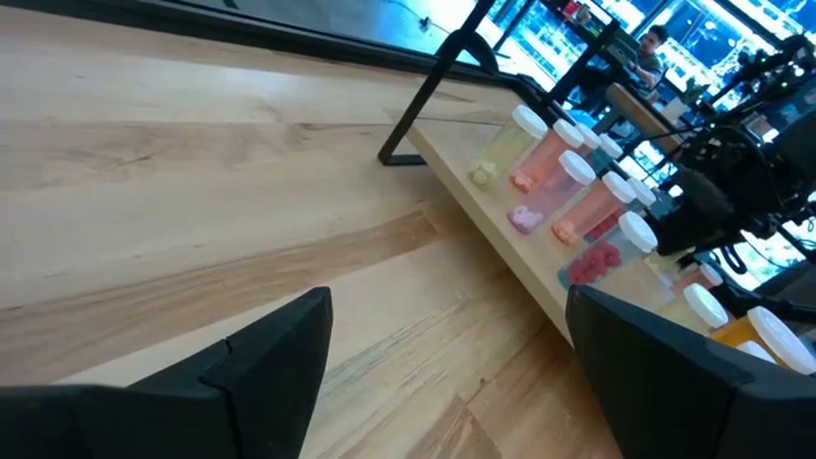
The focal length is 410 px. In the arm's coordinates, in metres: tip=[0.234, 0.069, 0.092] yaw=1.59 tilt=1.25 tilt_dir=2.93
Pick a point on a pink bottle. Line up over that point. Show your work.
Pink bottle: pixel (570, 176)
Spot straight below the gripper: (293, 438)
Error right in the image ≈ 0.114 m
Error up in the image ≈ 0.155 m
Image right, in the arm's axes = (cos(yaw), sin(yaw)) = (cos(1.59), sin(1.59)) = (-0.019, 1.000)
Image up, in the arm's axes = (-sin(yaw), cos(yaw)) = (-1.000, -0.019)
Move = error right × image right + error up × image up = 0.114 × (-0.019, 1.000) + 0.155 × (-1.000, -0.019) = (-0.157, 0.111) m
New position = tip + move = (0.234, 0.069) + (-0.157, 0.111) = (0.077, 0.180) m
Length of the move = √((-0.157)² + 0.111²) = 0.192 m
Lined up before the move (within 0.02 m)? 0.192 ≥ 0.02, so no
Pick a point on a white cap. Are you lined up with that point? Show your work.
White cap: pixel (639, 233)
Spot straight below the gripper: (293, 438)
Error right in the image ≈ 0.151 m
Error up in the image ≈ 0.115 m
Image right, in the arm's axes = (cos(yaw), sin(yaw)) = (cos(1.59), sin(1.59)) = (-0.019, 1.000)
Image up, in the arm's axes = (-sin(yaw), cos(yaw)) = (-1.000, -0.019)
Move = error right × image right + error up × image up = 0.151 × (-0.019, 1.000) + 0.115 × (-1.000, -0.019) = (-0.118, 0.149) m
New position = tip + move = (0.234, 0.069) + (-0.118, 0.149) = (0.116, 0.218) m
Length of the move = √((-0.118)² + 0.149²) = 0.190 m
Lined up (within 0.02 m)? 0.190 ≥ 0.02, so no
